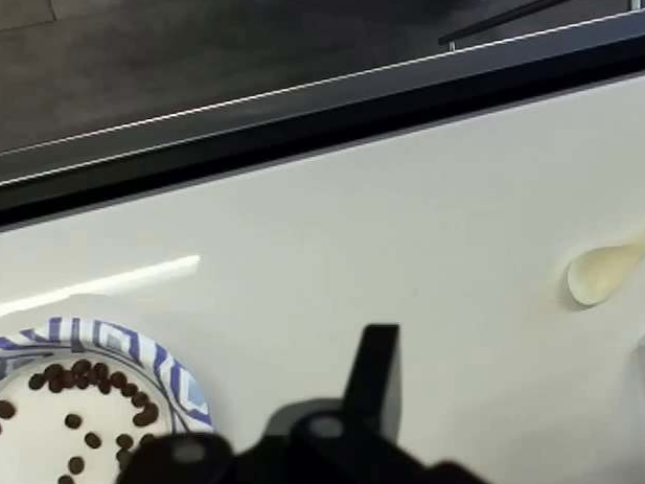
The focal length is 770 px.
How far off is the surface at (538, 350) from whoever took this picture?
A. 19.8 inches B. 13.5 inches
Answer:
A. 19.8 inches
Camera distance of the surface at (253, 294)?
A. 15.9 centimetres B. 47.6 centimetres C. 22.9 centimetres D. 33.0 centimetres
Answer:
B. 47.6 centimetres
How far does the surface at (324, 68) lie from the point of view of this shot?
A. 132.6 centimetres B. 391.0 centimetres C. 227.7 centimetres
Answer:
A. 132.6 centimetres
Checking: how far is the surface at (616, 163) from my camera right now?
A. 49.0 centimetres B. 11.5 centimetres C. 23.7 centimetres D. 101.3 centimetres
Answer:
A. 49.0 centimetres
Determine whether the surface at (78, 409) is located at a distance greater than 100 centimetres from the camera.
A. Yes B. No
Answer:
B. No
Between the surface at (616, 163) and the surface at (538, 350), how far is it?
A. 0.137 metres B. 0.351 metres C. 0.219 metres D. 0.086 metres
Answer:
A. 0.137 metres
